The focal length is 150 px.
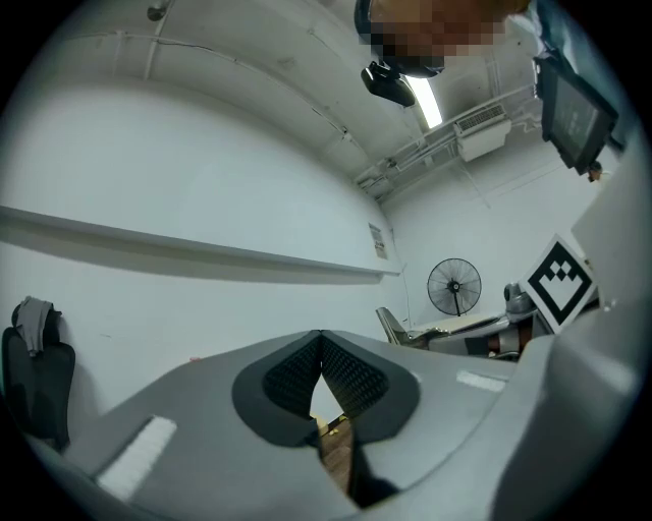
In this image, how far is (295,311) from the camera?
1.133 metres

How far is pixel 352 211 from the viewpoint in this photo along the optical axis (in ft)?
6.715

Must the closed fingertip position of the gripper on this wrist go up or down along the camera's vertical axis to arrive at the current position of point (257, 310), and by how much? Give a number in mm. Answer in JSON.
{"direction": "down", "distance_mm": 293}

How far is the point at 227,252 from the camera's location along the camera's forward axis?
33.45 inches

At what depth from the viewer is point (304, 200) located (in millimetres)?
1381

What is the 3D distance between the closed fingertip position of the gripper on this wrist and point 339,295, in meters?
1.479

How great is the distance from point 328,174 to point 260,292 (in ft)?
5.745

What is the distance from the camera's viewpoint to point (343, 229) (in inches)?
67.05

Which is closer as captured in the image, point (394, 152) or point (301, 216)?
point (301, 216)

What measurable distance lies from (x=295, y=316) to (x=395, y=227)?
2.638 m

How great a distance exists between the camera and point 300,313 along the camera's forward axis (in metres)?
1.149

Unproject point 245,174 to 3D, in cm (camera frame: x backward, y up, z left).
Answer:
(-99.7, 63.4, 60.1)

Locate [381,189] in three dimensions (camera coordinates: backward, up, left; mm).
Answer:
(-2848, 1390, -1147)

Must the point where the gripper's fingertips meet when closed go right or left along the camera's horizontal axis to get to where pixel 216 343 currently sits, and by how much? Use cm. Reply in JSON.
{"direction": "left", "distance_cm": 61.2}

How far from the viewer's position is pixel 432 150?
6.502 ft

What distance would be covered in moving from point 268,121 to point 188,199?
1.527 m

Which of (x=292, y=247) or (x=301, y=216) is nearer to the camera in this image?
(x=292, y=247)

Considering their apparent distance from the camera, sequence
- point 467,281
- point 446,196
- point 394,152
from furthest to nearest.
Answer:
1. point 446,196
2. point 394,152
3. point 467,281

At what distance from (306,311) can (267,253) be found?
0.568 m

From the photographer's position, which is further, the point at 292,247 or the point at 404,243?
the point at 404,243

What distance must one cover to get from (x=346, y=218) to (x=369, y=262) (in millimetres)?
613

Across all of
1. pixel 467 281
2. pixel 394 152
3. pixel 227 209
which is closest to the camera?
pixel 227 209

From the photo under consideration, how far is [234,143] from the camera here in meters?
0.999

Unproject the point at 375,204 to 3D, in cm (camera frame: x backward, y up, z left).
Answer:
(-296.6, 111.7, -103.8)

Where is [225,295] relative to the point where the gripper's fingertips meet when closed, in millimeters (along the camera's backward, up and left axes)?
(-713, -174, 608)

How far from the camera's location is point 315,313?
1.250 m

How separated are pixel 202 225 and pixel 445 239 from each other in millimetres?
3121
